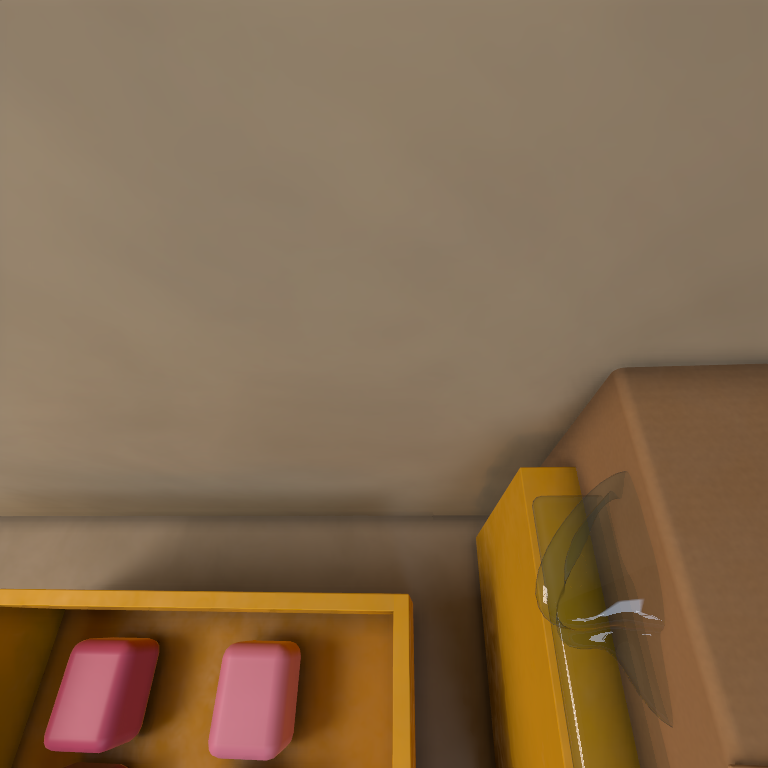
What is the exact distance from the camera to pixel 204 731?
81.5 cm

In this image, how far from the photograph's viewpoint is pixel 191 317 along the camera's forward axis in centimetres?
36.6

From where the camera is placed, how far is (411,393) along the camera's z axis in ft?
1.578

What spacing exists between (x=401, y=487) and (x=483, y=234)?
615 mm

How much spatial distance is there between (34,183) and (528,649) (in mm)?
656

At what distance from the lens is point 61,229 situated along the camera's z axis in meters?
0.285

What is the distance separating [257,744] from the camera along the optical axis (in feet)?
2.309

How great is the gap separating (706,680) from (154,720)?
0.974 metres

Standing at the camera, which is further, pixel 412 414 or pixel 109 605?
pixel 109 605

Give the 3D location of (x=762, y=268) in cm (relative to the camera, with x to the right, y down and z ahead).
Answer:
(27.5, -8.4, 30.6)

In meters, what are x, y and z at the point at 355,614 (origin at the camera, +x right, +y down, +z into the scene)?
(-0.060, 0.489, 0.893)

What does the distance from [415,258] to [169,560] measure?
104.5 centimetres

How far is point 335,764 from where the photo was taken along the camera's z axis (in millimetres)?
776

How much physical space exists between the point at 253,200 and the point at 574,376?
0.351m

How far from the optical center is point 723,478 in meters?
0.365

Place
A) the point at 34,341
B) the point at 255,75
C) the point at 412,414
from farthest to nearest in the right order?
the point at 412,414, the point at 34,341, the point at 255,75

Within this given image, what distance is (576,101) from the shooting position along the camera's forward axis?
210 mm

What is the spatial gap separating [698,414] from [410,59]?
0.390m

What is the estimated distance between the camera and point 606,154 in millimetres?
233

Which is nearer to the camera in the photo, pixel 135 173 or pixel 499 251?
pixel 135 173

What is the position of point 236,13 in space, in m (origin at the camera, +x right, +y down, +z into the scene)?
(-0.064, -0.160, 0.182)

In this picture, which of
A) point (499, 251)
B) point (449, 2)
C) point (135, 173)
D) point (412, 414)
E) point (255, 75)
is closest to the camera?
point (449, 2)

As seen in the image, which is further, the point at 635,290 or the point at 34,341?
the point at 34,341
